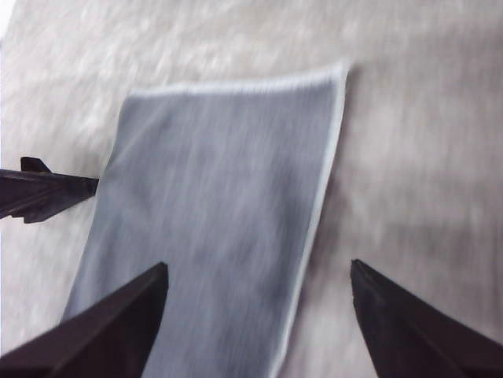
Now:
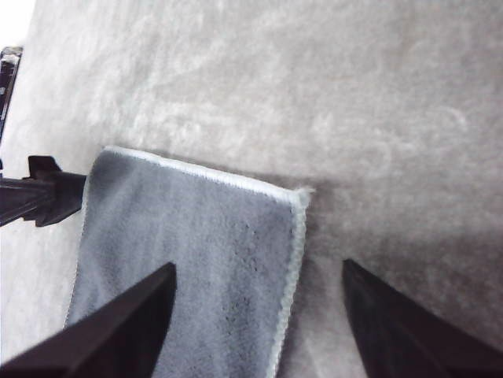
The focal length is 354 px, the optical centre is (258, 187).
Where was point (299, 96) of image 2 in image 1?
[328, 13]
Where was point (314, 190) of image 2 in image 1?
[346, 76]
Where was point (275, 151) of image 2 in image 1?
[308, 57]
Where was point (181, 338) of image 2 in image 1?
[222, 220]
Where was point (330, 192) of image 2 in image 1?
[359, 74]
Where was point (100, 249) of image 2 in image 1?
[122, 179]
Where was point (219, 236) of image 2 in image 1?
[257, 133]
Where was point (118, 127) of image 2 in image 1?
[137, 75]
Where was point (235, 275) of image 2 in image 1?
[274, 156]
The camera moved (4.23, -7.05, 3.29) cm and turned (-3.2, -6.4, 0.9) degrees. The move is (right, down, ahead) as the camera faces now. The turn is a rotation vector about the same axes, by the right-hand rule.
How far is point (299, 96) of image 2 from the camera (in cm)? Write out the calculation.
Same point in image 1: (328, 13)
Lens distortion: small
Without the rotation = (328, 13) rotated by (3.2, 6.4, -0.9) degrees = (370, -19)
Parallax in y = -19 − 96 = -115 px
Pixels from centre = -19 − 187 = -206 px
Depth = (focal length × move down − pixels from centre × move ahead) ÷ parallax = (354 × (-7.05) − (-206) × 3.29) ÷ (-115) = (-2495.7 − (-677.74)) ÷ (-115) = -1817.96 ÷ (-115) = 15.8 cm
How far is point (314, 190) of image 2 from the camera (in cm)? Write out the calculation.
Same point in image 1: (346, 76)
Lens distortion: small
Without the rotation = (346, 76) rotated by (3.2, 6.4, -0.9) degrees = (390, 48)
Parallax in y = 48 − 190 = -142 px
Pixels from centre = 48 − 187 = -139 px
Depth = (focal length × move down − pixels from centre × move ahead) ÷ parallax = (354 × (-7.05) − (-139) × 3.29) ÷ (-142) = (-2495.7 − (-457.31)) ÷ (-142) = -2038.39 ÷ (-142) = 14.4 cm
